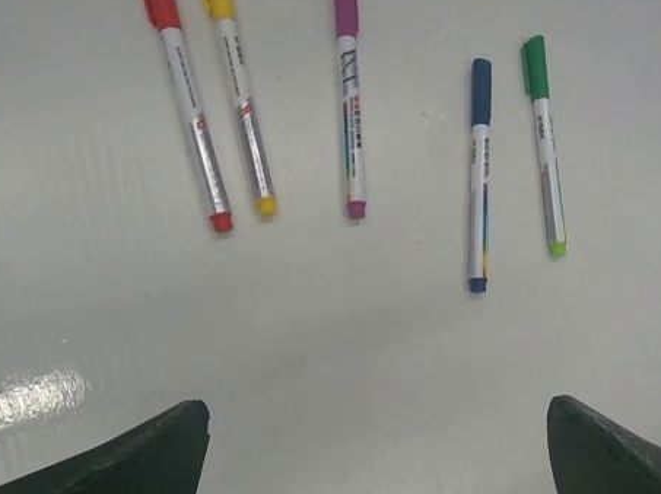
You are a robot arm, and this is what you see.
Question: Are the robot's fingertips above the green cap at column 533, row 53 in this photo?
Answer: No.

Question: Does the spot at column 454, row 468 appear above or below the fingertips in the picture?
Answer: In the picture, the spot at column 454, row 468 is below the fingertips.

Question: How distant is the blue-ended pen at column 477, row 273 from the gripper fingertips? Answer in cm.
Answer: Close to 18.7 centimeters.

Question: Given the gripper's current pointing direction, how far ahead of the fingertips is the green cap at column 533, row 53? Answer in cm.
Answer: It's 27.9 centimeters.

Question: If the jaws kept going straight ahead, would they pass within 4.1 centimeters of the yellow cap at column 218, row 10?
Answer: no

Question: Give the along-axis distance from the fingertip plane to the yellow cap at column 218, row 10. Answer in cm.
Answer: 21.9 centimeters.

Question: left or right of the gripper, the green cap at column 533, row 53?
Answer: Looks like right.

